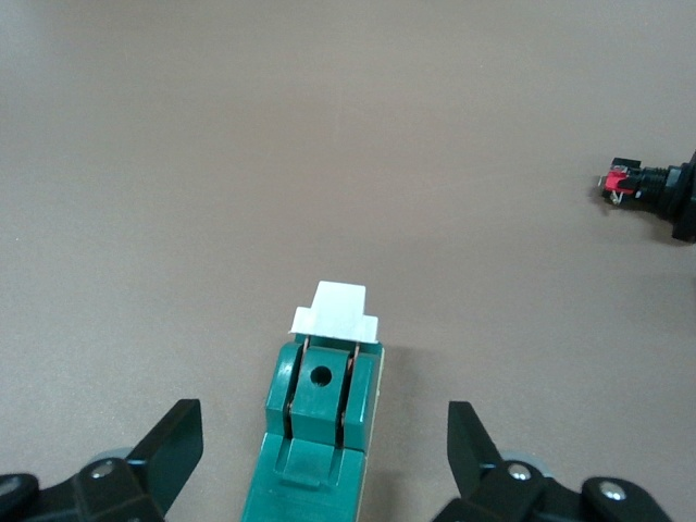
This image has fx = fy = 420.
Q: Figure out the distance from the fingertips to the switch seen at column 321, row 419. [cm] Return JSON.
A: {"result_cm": 0.3}
